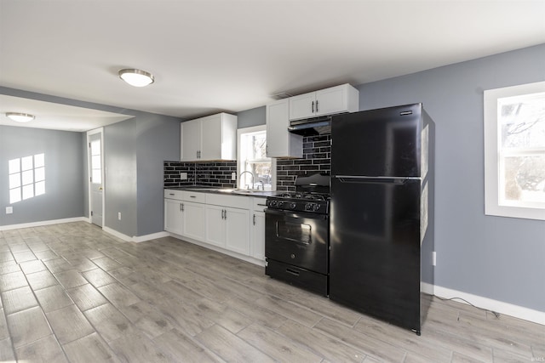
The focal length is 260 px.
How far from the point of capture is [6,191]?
5.10 metres

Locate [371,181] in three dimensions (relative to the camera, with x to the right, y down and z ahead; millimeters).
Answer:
(827, 0, 2152)

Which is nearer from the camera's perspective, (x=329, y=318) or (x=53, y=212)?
(x=329, y=318)

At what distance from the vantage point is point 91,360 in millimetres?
1625

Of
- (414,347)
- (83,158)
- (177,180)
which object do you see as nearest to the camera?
(414,347)

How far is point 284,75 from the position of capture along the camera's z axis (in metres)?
2.74

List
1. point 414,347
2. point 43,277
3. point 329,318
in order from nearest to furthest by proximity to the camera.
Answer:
1. point 414,347
2. point 329,318
3. point 43,277

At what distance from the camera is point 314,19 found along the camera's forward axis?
1.76 m

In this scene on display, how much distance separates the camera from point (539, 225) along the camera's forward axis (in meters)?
2.07

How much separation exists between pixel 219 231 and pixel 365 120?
251cm

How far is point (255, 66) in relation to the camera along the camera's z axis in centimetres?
255

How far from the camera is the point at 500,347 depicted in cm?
178

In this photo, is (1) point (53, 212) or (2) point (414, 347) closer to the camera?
(2) point (414, 347)

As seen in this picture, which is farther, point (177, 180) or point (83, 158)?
point (83, 158)

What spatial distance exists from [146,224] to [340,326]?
143 inches

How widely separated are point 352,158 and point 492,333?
65.9 inches

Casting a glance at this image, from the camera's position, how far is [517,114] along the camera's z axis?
2221 millimetres

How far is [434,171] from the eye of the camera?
99.4 inches

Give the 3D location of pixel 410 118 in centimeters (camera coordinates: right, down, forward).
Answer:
(105, -48, 197)

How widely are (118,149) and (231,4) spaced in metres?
4.10

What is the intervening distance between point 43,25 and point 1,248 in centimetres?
392

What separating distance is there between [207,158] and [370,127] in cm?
297

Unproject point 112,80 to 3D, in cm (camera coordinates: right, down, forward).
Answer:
(-179, -113, 289)
